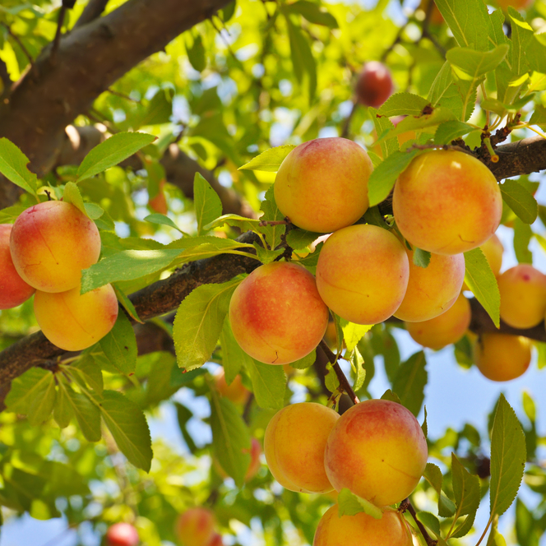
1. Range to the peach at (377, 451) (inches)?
12.2 inches
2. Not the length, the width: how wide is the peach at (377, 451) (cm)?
4.0 centimetres
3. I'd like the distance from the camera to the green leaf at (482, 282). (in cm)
34.8 centimetres
